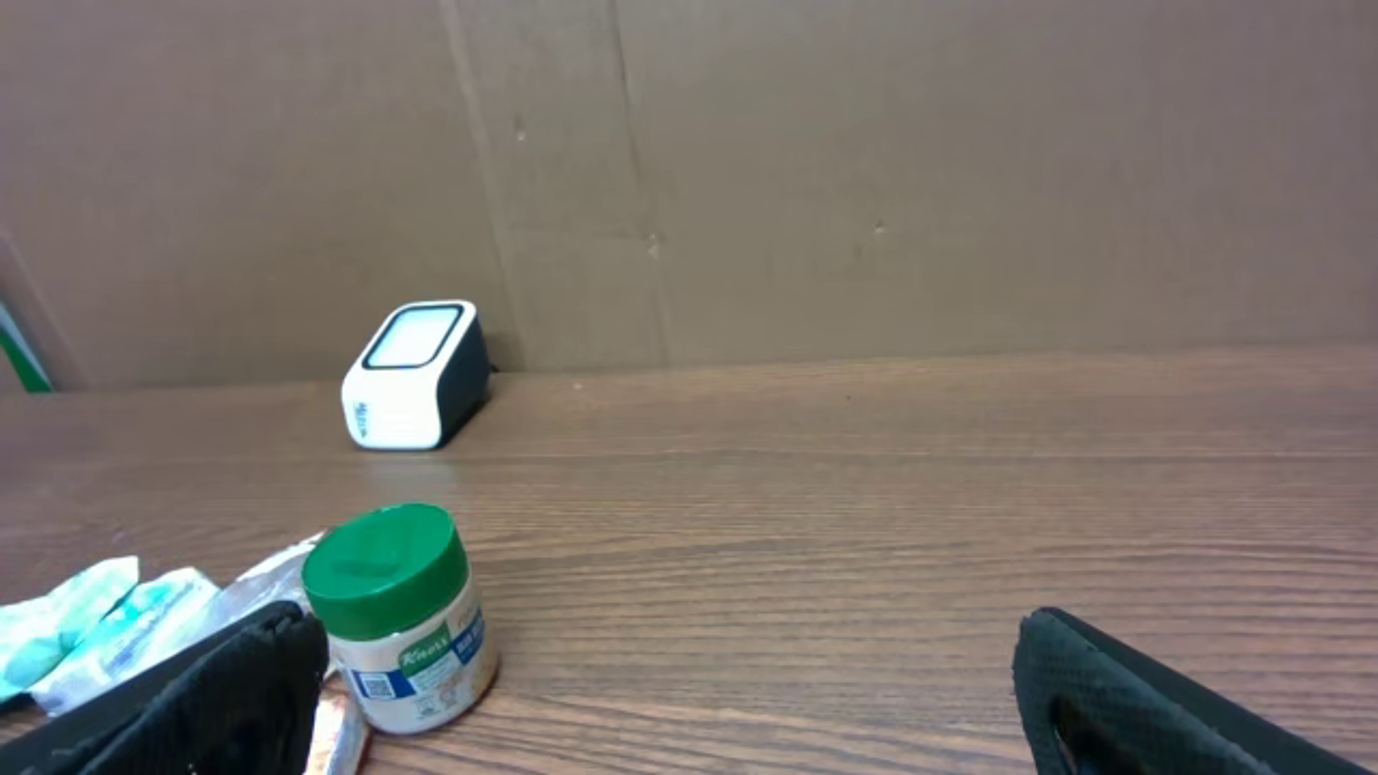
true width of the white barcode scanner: 12 cm
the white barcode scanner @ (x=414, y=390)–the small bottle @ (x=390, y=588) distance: 29 cm
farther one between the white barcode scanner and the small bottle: the white barcode scanner
